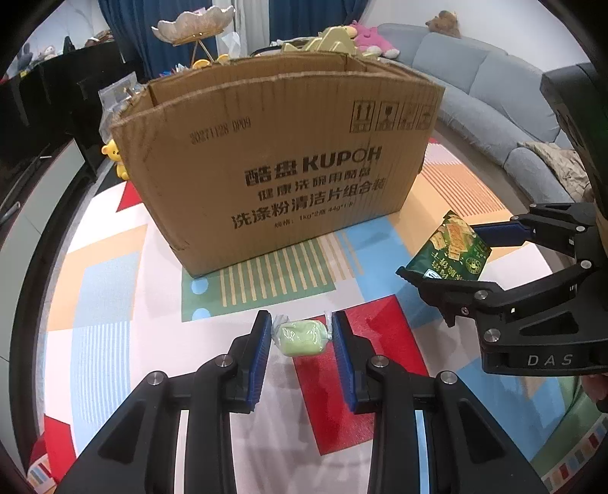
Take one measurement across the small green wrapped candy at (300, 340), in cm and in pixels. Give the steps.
True size ≈ 2.0 cm
Edge pixels: (299, 356), (302, 319)
Apparent size = √((302 - 299)² + (356 - 319)²) = 37 px
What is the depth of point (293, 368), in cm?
15.6
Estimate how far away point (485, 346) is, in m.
0.07
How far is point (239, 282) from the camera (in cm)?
19.7
